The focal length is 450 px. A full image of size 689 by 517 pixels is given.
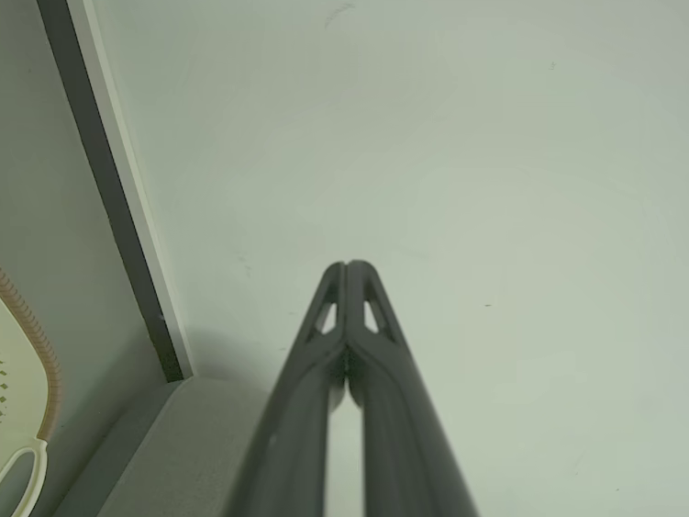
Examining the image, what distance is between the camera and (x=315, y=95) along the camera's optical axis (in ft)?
1.77

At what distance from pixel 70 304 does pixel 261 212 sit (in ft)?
1.01

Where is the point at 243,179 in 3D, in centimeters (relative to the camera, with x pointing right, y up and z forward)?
(-14.1, 11.0, 62.4)

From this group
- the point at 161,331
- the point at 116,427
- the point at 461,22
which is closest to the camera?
the point at 461,22

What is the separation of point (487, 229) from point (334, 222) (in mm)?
217

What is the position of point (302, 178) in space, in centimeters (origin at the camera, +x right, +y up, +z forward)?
(-5.8, 10.9, 61.4)

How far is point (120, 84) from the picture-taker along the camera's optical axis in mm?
550

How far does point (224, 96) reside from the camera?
550mm

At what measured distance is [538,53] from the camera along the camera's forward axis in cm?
49.0

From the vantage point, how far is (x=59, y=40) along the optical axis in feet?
1.69

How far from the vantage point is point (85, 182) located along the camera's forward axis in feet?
2.10

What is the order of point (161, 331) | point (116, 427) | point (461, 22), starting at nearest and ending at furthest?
point (461, 22), point (116, 427), point (161, 331)

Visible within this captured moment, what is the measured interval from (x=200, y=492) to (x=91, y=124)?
50.7 cm

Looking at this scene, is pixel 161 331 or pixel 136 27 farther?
pixel 161 331

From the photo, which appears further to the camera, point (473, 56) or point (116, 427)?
point (116, 427)

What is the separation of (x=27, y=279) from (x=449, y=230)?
1.846 ft

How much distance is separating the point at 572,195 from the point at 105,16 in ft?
1.97

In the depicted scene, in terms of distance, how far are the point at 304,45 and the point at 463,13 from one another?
0.18 metres

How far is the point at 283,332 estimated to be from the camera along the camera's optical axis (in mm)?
811

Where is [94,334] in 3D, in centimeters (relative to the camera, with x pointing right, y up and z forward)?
(-39.5, -12.1, 69.5)

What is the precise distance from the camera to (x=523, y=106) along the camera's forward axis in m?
0.53

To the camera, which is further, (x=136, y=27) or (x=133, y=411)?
(x=133, y=411)

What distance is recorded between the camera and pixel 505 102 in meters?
0.53
